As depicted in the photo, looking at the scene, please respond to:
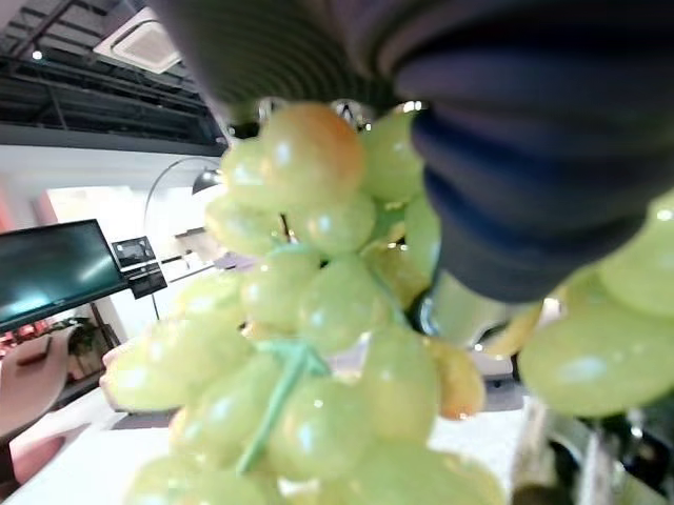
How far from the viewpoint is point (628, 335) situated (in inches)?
2.67

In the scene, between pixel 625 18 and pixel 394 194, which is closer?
pixel 625 18

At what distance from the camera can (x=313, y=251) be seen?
0.083m

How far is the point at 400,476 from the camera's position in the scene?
6.2 centimetres

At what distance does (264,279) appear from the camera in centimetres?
8.1

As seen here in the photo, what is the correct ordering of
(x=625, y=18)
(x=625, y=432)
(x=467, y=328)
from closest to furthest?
(x=625, y=18) → (x=467, y=328) → (x=625, y=432)

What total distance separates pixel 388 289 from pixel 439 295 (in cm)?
1.5

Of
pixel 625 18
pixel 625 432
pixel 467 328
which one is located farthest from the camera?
pixel 625 432

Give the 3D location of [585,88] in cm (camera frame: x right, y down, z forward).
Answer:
(2.4, -1.9, 3.4)

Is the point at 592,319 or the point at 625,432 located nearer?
the point at 592,319

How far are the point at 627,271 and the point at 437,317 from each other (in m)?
0.038

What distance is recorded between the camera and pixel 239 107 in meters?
0.065

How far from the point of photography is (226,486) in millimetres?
63

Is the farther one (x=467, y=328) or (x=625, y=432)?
(x=625, y=432)

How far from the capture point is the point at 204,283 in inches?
3.84

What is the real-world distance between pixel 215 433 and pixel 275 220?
1.96 inches

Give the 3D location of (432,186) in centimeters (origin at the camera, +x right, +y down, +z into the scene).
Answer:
(1.3, -1.3, 5.1)

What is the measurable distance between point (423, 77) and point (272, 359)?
0.062 meters

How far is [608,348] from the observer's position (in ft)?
0.224

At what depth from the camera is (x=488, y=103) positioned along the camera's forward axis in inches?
1.53

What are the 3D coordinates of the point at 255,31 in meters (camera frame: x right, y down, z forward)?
(-0.014, -0.037, 0.051)

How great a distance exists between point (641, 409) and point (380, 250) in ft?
0.322

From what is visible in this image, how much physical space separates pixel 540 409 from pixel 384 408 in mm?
109
